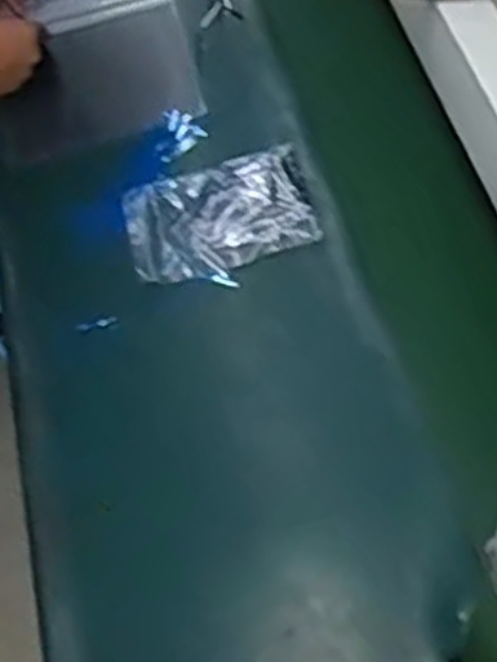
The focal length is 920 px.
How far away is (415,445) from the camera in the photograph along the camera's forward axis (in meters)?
0.781

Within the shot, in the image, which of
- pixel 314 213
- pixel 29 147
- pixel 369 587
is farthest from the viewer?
pixel 29 147

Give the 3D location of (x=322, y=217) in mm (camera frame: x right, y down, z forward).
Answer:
(74, -114, 910)

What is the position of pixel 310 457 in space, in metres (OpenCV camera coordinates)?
(0.056, 0.113, 0.820)

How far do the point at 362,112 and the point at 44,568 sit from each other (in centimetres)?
51.9

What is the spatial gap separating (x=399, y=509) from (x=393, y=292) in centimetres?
19.9

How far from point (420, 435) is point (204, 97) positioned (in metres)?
0.478

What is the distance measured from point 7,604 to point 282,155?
3.064ft

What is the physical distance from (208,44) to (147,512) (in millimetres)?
557

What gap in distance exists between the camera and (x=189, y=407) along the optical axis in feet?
2.848

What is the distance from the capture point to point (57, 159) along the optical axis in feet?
3.383

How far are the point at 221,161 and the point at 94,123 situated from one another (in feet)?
0.533

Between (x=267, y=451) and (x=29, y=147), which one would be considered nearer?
(x=267, y=451)

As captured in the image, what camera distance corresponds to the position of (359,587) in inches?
29.06

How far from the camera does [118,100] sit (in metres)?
1.057

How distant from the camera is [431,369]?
2.608ft

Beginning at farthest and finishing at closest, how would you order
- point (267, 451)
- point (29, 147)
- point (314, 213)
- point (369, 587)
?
point (29, 147) > point (314, 213) > point (267, 451) > point (369, 587)

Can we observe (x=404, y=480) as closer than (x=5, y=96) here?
Yes

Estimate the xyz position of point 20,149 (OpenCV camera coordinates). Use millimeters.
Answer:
(-251, -201, 1032)

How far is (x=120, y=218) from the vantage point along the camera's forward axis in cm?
95.7

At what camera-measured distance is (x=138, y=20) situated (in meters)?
1.131

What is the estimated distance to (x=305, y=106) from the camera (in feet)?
3.187
